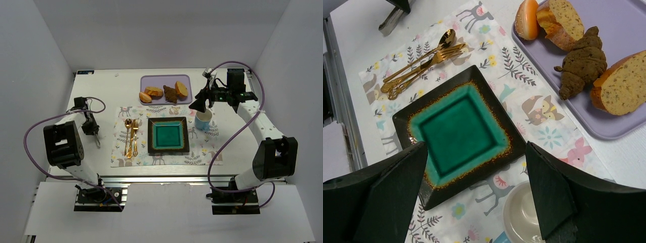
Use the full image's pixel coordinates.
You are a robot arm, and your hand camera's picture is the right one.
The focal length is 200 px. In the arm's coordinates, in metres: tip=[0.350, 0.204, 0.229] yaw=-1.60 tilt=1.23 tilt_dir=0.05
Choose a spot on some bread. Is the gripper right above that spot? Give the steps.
Bread: at (585, 61)
Spot straight below the gripper: (508, 173)
Offset right in the image ≈ 0.132 m
Offset up in the image ≈ 0.159 m
Image right, in the arm's axes = (cos(yaw), sin(yaw)) = (cos(-1.60), sin(-1.60)) = (-0.029, -1.000)
Image up, in the arm's axes = (-sin(yaw), cos(yaw)) = (1.000, -0.029)
Move = offset right · image right + offset up · image up = 0.132 · (-0.029, -1.000) + 0.159 · (1.000, -0.029) = (0.155, -0.137) m
New position = tip + move = (0.350, 0.204) + (0.155, -0.137) = (0.505, 0.067) m
Length of the move = √(0.155² + (-0.137)²) = 0.207 m
Lined up (within 0.02 m)? 0.207 ≥ 0.02, so no
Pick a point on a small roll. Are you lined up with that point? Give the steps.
Small roll: at (527, 19)
Spot straight below the gripper: (508, 173)
Offset right in the image ≈ 0.052 m
Offset up in the image ≈ 0.273 m
Image right, in the arm's axes = (cos(yaw), sin(yaw)) = (cos(-1.60), sin(-1.60)) = (-0.029, -1.000)
Image up, in the arm's axes = (-sin(yaw), cos(yaw)) = (1.000, -0.029)
Move = offset right · image right + offset up · image up = 0.052 · (-0.029, -1.000) + 0.273 · (1.000, -0.029) = (0.271, -0.060) m
New position = tip + move = (0.350, 0.204) + (0.271, -0.060) = (0.621, 0.144) m
Length of the move = √(0.271² + (-0.060)²) = 0.278 m
Lined up (within 0.02 m)? 0.278 ≥ 0.02, so no
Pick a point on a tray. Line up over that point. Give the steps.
Tray: at (626, 21)
Spot straight below the gripper: (508, 173)
Offset right in the image ≈ 0.232 m
Offset up in the image ≈ 0.272 m
Image right, in the arm's axes = (cos(yaw), sin(yaw)) = (cos(-1.60), sin(-1.60)) = (-0.029, -1.000)
Image up, in the arm's axes = (-sin(yaw), cos(yaw)) = (1.000, -0.029)
Move = offset right · image right + offset up · image up = 0.232 · (-0.029, -1.000) + 0.272 · (1.000, -0.029) = (0.265, -0.240) m
New position = tip + move = (0.350, 0.204) + (0.265, -0.240) = (0.615, -0.036) m
Length of the move = √(0.265² + (-0.240)²) = 0.358 m
Lined up already (within 0.02 m)? 0.358 ≥ 0.02, so no
